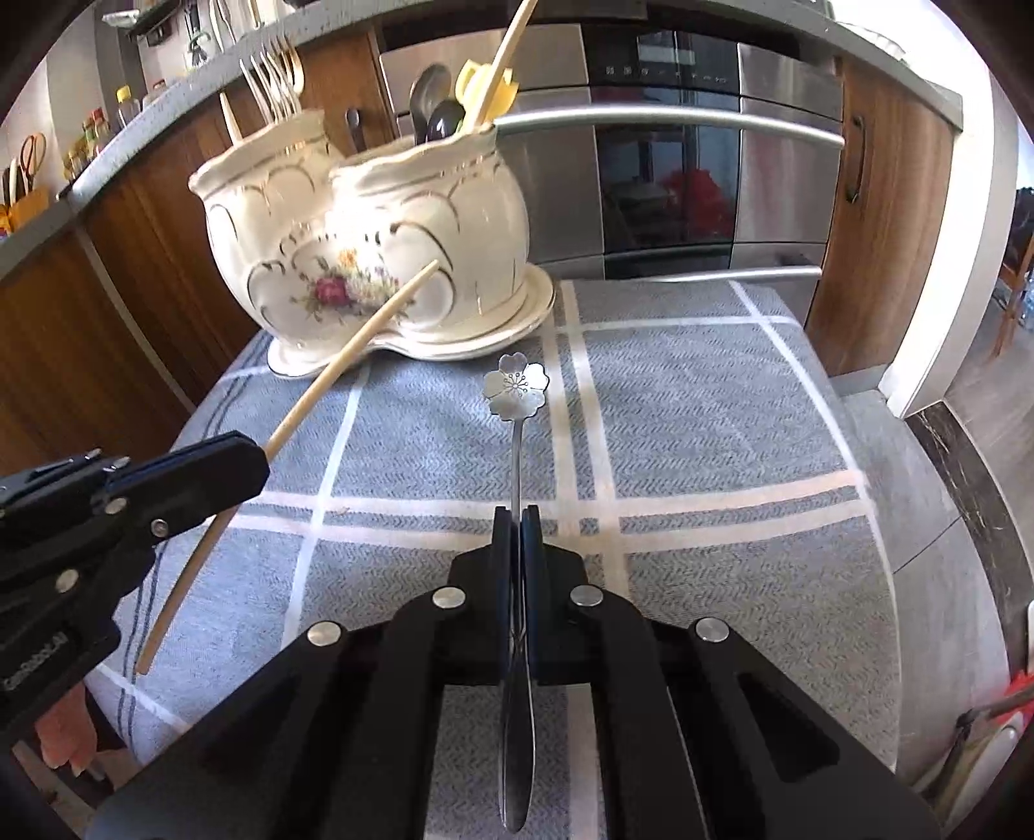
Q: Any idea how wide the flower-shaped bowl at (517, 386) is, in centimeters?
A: 2.4 centimeters.
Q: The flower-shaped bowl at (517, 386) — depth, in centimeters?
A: 15.1 centimeters.
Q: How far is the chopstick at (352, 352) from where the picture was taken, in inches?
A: 4.9 inches.
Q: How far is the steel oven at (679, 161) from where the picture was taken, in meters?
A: 0.357 meters.
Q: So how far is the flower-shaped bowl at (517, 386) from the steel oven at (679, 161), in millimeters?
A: 403 millimeters.
